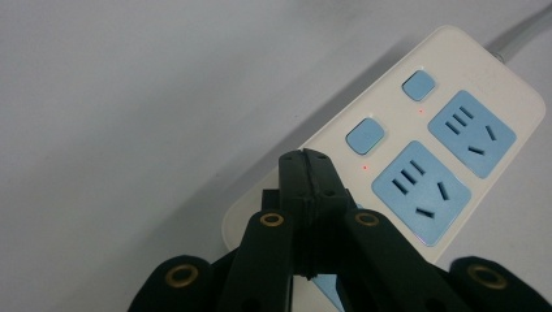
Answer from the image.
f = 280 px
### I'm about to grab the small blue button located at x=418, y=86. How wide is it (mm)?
Somewhere near 11mm.

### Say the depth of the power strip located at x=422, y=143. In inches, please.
The depth is 5.0in.

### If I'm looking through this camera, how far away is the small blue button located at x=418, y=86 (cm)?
The depth is 13.7cm.

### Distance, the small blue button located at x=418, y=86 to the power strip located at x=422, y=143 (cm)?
Somewhere around 3.0cm.

